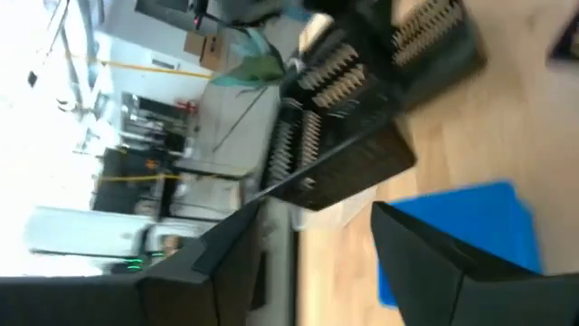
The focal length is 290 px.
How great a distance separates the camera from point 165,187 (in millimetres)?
3321

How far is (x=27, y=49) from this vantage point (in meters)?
3.110

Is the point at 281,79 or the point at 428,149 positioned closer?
the point at 428,149

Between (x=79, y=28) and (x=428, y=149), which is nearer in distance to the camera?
(x=428, y=149)

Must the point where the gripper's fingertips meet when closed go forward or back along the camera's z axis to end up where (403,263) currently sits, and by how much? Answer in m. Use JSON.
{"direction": "back", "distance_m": 0.027}

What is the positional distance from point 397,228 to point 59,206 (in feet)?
12.833

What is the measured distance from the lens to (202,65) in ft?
15.814

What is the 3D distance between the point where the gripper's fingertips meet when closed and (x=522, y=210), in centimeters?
22.9

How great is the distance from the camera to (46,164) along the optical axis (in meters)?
3.210

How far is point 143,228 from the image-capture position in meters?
3.209

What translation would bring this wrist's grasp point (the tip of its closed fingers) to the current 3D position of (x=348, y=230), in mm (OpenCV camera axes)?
(86, 89, 383)

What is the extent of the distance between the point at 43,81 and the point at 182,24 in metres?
2.071

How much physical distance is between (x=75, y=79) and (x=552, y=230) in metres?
4.699

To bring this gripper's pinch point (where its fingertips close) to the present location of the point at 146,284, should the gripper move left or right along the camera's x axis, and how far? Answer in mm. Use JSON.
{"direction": "left", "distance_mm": 28}

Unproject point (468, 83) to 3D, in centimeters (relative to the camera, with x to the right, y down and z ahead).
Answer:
(21.5, -10.1, 35.4)

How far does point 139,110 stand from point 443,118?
4803 mm

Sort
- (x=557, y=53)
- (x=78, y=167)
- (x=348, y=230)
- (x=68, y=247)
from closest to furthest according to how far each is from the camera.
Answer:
(x=557, y=53), (x=348, y=230), (x=68, y=247), (x=78, y=167)

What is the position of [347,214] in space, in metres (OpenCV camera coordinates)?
(0.096, 0.082, 0.502)

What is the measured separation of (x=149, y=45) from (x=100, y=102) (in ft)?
3.858

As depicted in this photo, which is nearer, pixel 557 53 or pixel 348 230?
pixel 557 53

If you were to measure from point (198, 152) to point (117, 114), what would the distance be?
1.244m

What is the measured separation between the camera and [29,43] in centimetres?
312.7

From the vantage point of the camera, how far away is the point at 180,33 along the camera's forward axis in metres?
4.686

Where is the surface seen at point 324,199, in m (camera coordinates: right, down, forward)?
(0.025, 0.026, 0.225)

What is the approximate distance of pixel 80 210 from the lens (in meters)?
3.100

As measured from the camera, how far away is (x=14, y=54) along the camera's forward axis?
2.980 metres

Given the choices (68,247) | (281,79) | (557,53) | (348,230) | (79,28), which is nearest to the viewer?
(557,53)
